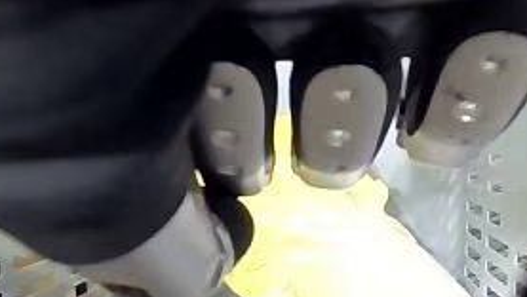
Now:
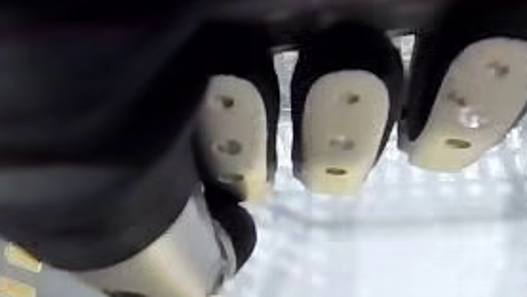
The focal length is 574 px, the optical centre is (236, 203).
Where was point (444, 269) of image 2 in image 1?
hidden
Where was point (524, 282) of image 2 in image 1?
hidden
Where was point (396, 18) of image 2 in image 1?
on the gripper
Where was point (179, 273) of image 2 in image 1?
on the gripper
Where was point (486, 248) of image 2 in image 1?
hidden
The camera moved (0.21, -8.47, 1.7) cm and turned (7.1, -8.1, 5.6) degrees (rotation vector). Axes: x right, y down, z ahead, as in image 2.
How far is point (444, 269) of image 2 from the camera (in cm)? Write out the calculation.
Match in image 1: hidden, so can't triangulate
Depth by eye ≈ 31.5 cm
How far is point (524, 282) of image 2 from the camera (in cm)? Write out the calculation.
Match in image 1: hidden, so can't triangulate
Depth by eye ≈ 29.7 cm
